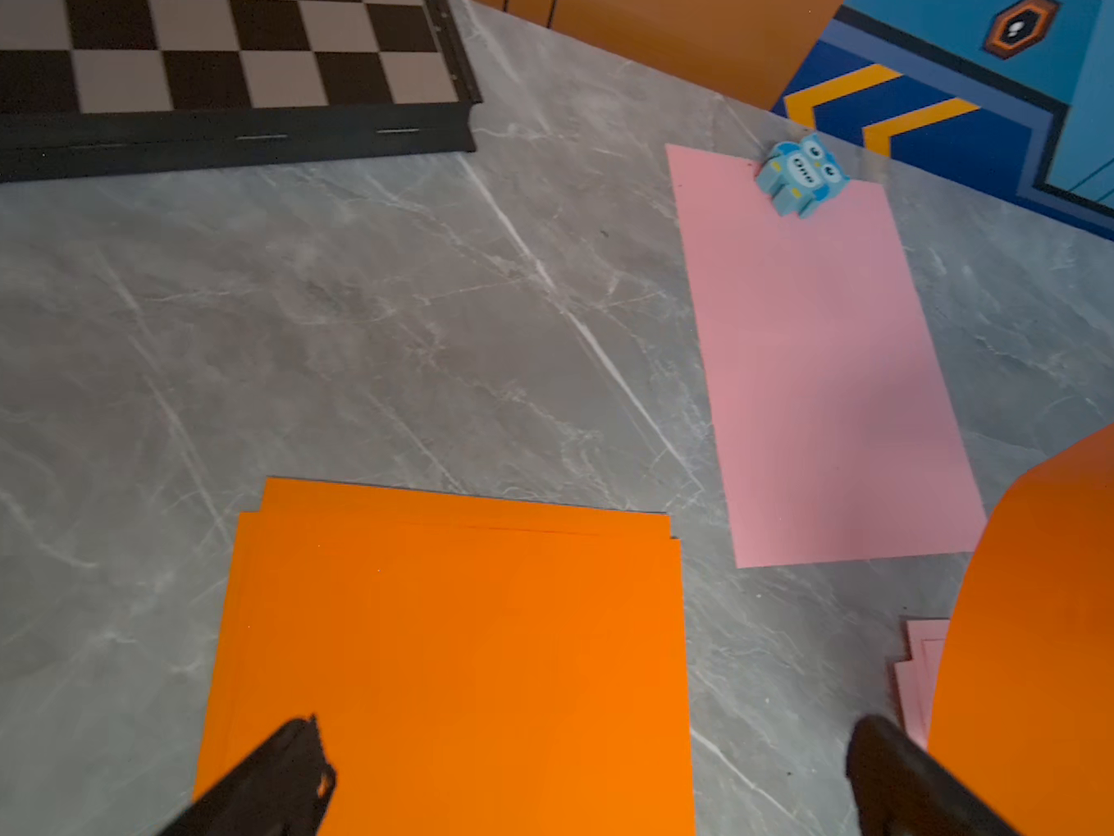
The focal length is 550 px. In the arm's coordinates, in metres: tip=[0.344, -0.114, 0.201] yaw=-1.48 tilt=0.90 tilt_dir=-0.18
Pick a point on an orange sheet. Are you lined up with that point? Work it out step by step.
Orange sheet: pixel (478, 646)
Where the gripper would land if lowered straight down: (466, 702)
Error right in the picture ≈ 0.003 m
Error up in the picture ≈ 0.023 m
Picture right, in the arm's axes = (cos(yaw), sin(yaw)) = (cos(-1.48), sin(-1.48)) = (0.091, -0.996)
Picture up, in the arm's axes = (-sin(yaw), cos(yaw)) = (0.996, 0.091)
Move = error right × picture right + error up × picture up = 0.003 × (0.091, -0.996) + 0.023 × (0.996, 0.091) = (0.023, -0.001) m
Target = tip + move = (0.344, -0.114) + (0.023, -0.001) = (0.367, -0.115) m
Length of the move = √(0.023² + (-0.001)²) = 0.023 m
Lined up (within 0.02 m)? 0.023 ≥ 0.02, so no
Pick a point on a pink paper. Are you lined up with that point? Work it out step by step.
Pink paper: pixel (839, 441)
Where the gripper would land if lowered straight down: (466, 702)
Error right in the picture ≈ 0.236 m
Error up in the picture ≈ 0.147 m
Picture right, in the arm's axes = (cos(yaw), sin(yaw)) = (cos(-1.48), sin(-1.48)) = (0.091, -0.996)
Picture up, in the arm's axes = (-sin(yaw), cos(yaw)) = (0.996, 0.091)
Move = error right × picture right + error up × picture up = 0.236 × (0.091, -0.996) + 0.147 × (0.996, 0.091) = (0.168, -0.222) m
Target = tip + move = (0.344, -0.114) + (0.168, -0.222) = (0.512, -0.336) m
Length of the move = √(0.168² + (-0.222)²) = 0.278 m
Lined up (within 0.02 m)? 0.278 ≥ 0.02, so no
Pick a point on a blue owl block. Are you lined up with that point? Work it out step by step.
Blue owl block: pixel (801, 175)
Where the gripper would land if lowered straight down: (466, 702)
Error right in the picture ≈ 0.221 m
Error up in the picture ≈ 0.343 m
Picture right, in the arm's axes = (cos(yaw), sin(yaw)) = (cos(-1.48), sin(-1.48)) = (0.091, -0.996)
Picture up, in the arm's axes = (-sin(yaw), cos(yaw)) = (0.996, 0.091)
Move = error right × picture right + error up × picture up = 0.221 × (0.091, -0.996) + 0.343 × (0.996, 0.091) = (0.362, -0.189) m
Target = tip + move = (0.344, -0.114) + (0.362, -0.189) = (0.706, -0.303) m
Length of the move = √(0.362² + (-0.189)²) = 0.408 m
Lined up (within 0.02 m)? 0.408 ≥ 0.02, so no
